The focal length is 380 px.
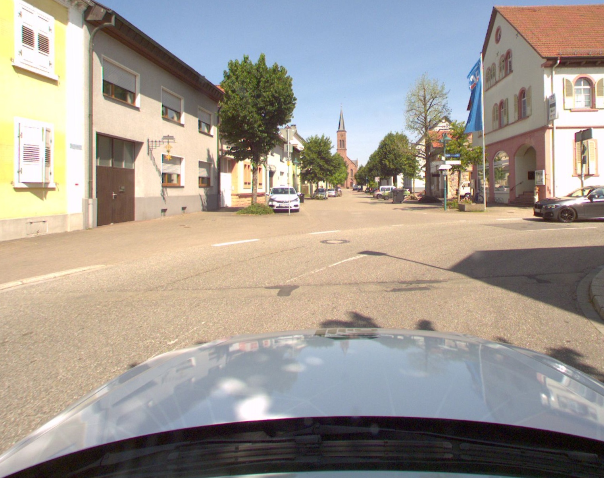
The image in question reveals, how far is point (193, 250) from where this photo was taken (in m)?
9.14

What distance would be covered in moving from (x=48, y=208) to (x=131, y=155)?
4.89 meters

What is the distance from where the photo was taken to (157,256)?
858 centimetres

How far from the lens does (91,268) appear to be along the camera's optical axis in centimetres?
764

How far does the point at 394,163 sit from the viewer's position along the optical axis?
2138 inches

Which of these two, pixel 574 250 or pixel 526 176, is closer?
pixel 574 250

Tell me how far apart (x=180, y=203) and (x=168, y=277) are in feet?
44.5

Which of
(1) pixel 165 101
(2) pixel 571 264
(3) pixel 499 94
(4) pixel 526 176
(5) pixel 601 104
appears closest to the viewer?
(2) pixel 571 264

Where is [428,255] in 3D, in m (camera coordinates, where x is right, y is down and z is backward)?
(2.65, 0.33, -7.88)

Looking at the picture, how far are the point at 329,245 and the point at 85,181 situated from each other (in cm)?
854

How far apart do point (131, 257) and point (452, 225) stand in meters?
10.2

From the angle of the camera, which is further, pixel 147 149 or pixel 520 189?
pixel 520 189

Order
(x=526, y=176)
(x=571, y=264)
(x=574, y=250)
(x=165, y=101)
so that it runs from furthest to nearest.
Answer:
(x=526, y=176)
(x=165, y=101)
(x=574, y=250)
(x=571, y=264)

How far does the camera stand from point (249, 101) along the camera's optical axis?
17.9 m

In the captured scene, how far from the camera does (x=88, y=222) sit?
1312 centimetres

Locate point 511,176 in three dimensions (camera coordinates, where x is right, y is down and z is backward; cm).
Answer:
(1456, -420, -2503)

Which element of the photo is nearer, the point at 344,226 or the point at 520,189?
the point at 344,226

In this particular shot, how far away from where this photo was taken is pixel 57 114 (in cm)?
1174

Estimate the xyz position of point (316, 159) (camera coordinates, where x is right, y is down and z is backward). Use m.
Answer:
(2.05, -10.17, -49.09)

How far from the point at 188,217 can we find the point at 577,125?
2112 centimetres

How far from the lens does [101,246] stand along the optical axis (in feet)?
32.3

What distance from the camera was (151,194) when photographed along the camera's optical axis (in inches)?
664

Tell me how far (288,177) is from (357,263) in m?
42.9
